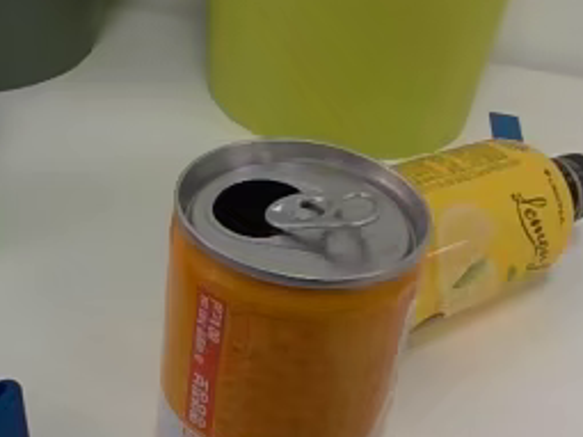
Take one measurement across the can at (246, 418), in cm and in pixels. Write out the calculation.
Real span ≈ 4.6 cm
Edge pixels: (162, 412), (381, 429)
Span in the image = √((381 − 162)² + (429 − 412)²) = 220 px
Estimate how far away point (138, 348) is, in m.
0.327
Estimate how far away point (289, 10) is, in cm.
44.3
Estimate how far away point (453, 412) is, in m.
0.325
